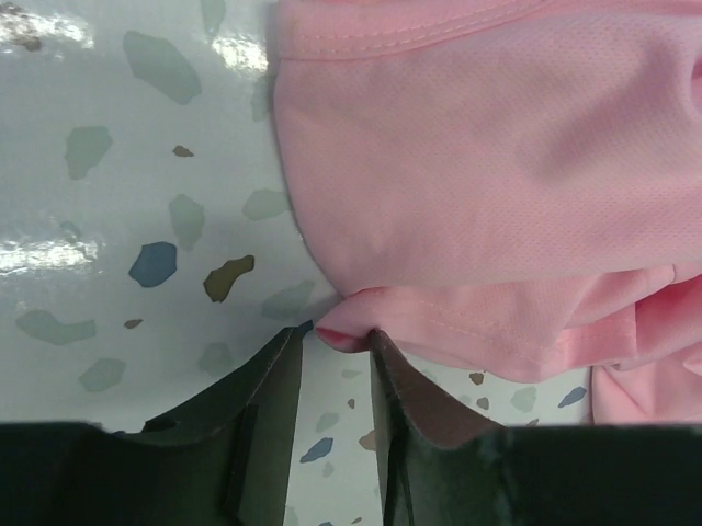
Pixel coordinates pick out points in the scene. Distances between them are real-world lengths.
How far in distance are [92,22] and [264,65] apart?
42 mm

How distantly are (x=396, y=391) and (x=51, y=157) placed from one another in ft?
0.344

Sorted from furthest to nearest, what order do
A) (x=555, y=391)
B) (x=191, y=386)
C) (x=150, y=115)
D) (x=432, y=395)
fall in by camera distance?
(x=555, y=391)
(x=191, y=386)
(x=150, y=115)
(x=432, y=395)

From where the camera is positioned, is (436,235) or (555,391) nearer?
(436,235)

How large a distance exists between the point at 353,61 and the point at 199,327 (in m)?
0.095

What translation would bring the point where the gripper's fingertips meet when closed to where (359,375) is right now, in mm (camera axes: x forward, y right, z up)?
(25, 9, -20)

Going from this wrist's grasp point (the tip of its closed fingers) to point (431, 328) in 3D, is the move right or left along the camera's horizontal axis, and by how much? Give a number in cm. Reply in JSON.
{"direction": "right", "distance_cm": 3.5}

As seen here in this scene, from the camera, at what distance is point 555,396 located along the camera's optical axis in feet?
0.755

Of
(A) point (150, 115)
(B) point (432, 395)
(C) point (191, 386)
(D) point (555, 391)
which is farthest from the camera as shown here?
(D) point (555, 391)

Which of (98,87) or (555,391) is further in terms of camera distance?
(555,391)

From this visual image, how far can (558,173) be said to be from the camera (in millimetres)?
121

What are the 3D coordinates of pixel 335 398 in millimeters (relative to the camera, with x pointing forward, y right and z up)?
(173, -9, -53)

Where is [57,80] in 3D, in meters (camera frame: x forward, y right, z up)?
(0.104, -0.074, 0.046)

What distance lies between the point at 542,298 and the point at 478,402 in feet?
0.250

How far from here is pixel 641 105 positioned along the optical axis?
0.351ft

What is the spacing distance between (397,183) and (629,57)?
0.215 feet

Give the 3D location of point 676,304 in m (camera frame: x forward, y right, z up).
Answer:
(0.181, 0.136, -0.016)

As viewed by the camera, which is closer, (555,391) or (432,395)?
(432,395)

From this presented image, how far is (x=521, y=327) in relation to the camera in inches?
6.34

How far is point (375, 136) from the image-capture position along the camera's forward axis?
12.3cm

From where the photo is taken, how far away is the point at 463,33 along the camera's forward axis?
113 mm

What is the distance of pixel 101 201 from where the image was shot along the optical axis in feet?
0.384

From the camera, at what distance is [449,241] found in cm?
13.2

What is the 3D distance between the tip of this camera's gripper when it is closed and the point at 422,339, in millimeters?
34

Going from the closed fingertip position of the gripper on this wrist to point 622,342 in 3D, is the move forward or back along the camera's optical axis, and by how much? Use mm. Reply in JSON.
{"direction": "forward", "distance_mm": 31}

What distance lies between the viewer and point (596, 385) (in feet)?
0.774

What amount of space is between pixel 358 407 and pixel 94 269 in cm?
11.1
